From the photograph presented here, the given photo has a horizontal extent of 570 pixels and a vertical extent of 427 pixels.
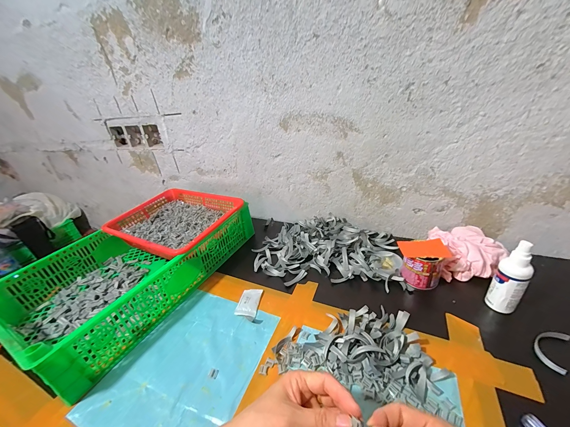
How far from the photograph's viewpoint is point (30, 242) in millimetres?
1028

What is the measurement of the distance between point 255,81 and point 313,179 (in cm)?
27.1

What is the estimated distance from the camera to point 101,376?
37.6 cm

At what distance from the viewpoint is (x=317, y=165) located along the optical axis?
1.994 feet

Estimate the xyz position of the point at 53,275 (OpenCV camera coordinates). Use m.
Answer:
(-0.495, 0.133, 0.517)

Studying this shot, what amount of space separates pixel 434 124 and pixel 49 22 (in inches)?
43.28

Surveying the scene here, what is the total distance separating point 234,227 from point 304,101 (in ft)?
1.122

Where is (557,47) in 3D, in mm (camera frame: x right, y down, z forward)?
(407, -249, 362)

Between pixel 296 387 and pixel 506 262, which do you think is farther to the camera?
pixel 506 262

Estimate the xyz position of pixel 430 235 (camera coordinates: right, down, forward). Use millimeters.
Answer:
(313, 47, 520)

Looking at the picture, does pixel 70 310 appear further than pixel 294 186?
No

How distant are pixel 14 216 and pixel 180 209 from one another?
2.829 feet

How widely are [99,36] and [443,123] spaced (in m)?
0.898

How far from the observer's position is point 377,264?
1.654 feet

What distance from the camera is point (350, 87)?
1.626 ft

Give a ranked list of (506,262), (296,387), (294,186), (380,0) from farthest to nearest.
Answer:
(294,186)
(380,0)
(506,262)
(296,387)

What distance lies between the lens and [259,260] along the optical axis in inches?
22.52

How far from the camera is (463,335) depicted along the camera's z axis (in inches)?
14.64

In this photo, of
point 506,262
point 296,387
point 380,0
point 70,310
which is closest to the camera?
point 296,387

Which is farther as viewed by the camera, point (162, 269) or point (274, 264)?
point (274, 264)

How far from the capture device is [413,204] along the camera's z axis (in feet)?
1.834

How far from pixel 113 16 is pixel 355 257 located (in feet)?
2.812

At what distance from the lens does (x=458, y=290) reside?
1.530 ft
